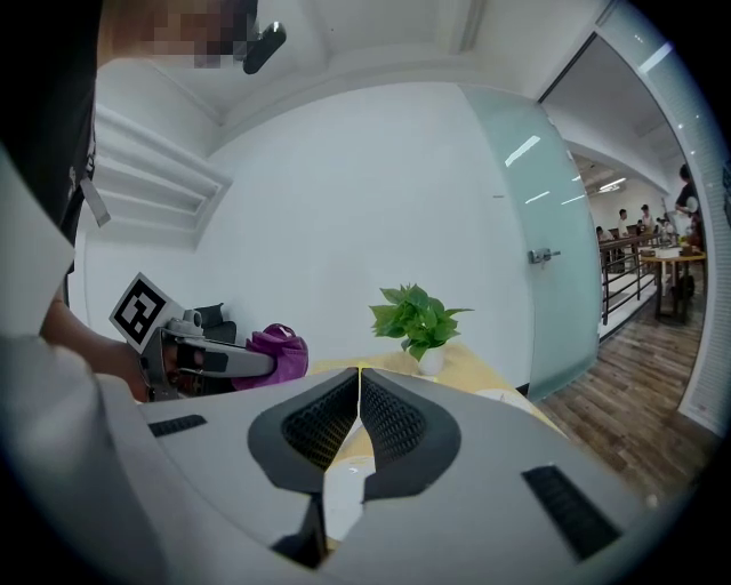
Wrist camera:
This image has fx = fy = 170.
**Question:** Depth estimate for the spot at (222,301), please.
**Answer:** 43.7 in

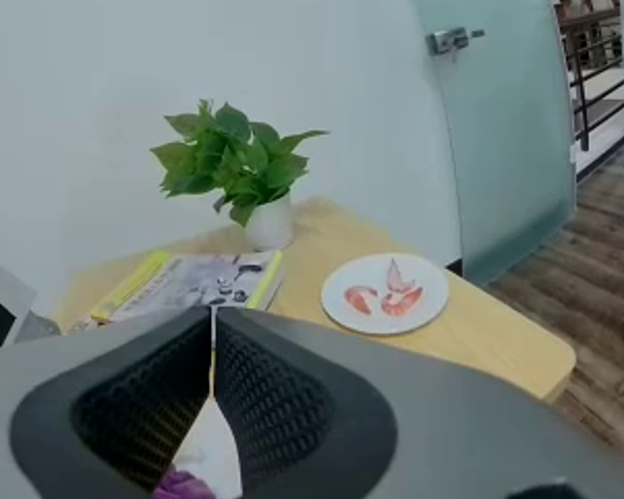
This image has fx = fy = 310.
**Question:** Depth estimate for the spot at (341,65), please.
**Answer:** 36.1 in

